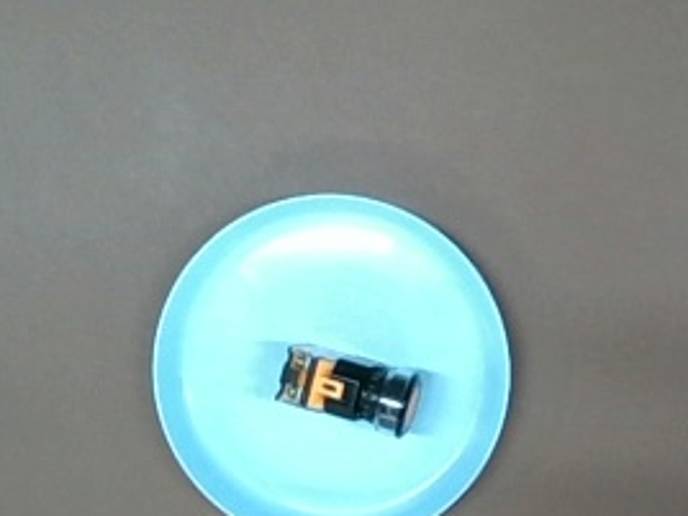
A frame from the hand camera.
> depth of the pale blue plate at (229, 445)
It's 54.4 cm away.
> Along the viewing direction, how far away is the orange switch at (350, 391)?
It's 50.0 cm away.
> I'd like the distance from the camera to point (57, 65).
56.2 cm, roughly.
> Estimate the distance that separates the pale blue plate at (229, 445) and the orange switch at (350, 391).
About 8.5 cm, straight-line.
> Point (57, 65) and point (237, 114): distance?
~9.9 cm
> How far away does point (201, 42) sit from the point where this was shot?
It's about 55.0 cm away.
